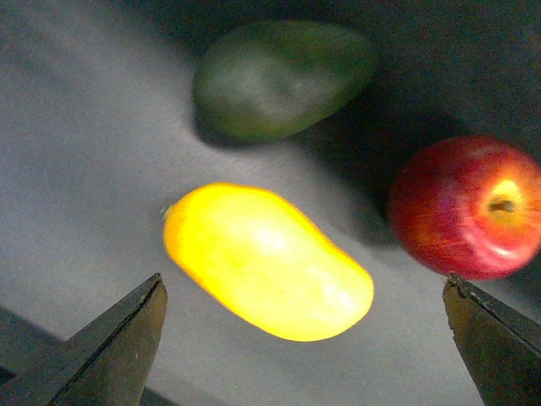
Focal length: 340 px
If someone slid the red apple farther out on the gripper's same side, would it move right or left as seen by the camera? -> right
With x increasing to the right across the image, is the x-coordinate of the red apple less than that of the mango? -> no
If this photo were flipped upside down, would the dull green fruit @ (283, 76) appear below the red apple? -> yes
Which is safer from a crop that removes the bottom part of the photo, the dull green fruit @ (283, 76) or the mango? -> the dull green fruit
